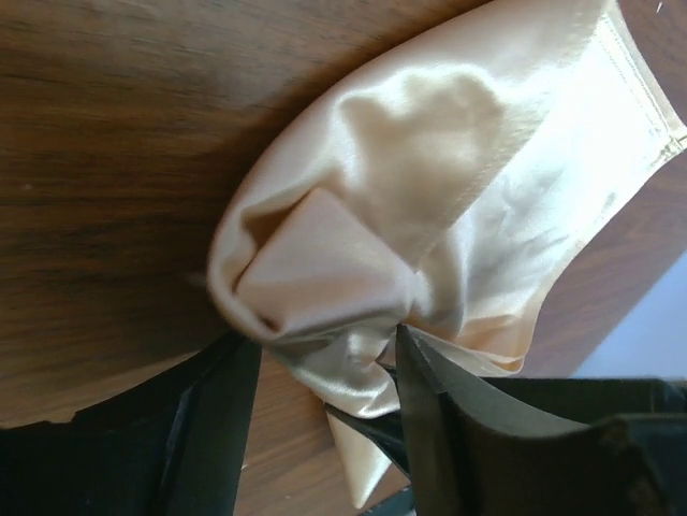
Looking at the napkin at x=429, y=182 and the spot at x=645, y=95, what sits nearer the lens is the napkin at x=429, y=182.
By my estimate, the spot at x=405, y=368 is 124 millimetres from the camera.
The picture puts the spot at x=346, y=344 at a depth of 135 millimetres.
